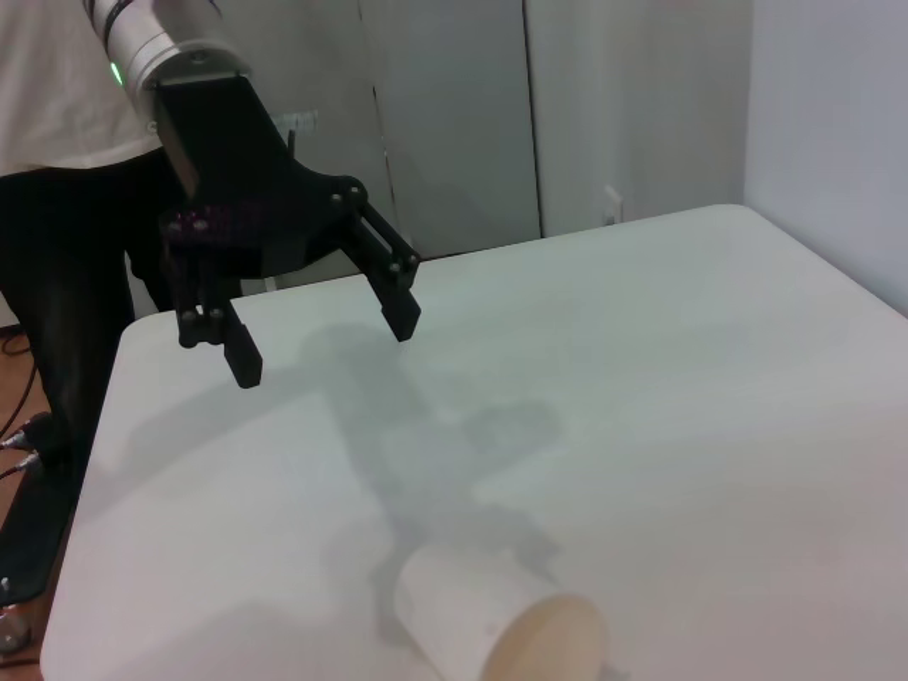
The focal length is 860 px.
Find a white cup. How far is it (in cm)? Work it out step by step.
Location: (487, 623)
Edges: (396, 612), (598, 612)
Span in the image = 598 - 396 = 202 px
True span ≈ 10.7 cm
Depth = focal length * true span / span in the image = 860 * 10.7 / 202 = 45.6 cm
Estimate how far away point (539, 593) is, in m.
0.467
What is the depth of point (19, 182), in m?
1.178
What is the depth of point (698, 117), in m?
1.063
